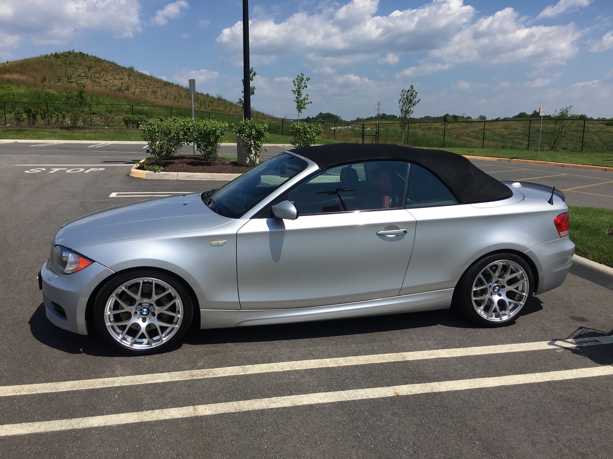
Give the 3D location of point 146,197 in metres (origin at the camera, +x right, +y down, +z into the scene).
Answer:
(-3.51, -0.70, 10.38)

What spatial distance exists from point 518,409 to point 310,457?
4.87ft

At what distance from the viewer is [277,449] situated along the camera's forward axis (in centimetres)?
273

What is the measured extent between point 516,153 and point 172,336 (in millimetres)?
27161

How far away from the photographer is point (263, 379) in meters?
3.49

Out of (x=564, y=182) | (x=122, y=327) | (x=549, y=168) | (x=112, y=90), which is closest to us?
(x=122, y=327)

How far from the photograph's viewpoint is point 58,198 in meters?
10.1

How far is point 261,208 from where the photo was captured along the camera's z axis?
12.8 feet

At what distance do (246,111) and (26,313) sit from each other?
12071 mm

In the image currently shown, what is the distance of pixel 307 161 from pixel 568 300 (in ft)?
10.7

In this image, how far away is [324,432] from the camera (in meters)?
2.89

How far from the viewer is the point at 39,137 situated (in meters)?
28.3

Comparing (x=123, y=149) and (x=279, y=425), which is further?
(x=123, y=149)

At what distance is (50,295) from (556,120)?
113ft

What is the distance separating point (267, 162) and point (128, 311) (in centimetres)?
213

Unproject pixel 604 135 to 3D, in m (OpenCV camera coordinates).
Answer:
(32.35, -10.18, 51.31)

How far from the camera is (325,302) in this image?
13.2ft

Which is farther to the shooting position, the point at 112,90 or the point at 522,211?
the point at 112,90

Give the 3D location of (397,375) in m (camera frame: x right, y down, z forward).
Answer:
(0.69, 1.11, 3.58)

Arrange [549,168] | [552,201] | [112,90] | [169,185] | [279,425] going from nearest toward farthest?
[279,425]
[552,201]
[169,185]
[549,168]
[112,90]

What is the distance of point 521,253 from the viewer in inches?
173

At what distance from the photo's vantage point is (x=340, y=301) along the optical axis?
13.3 ft

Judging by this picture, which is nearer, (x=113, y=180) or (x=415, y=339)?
(x=415, y=339)
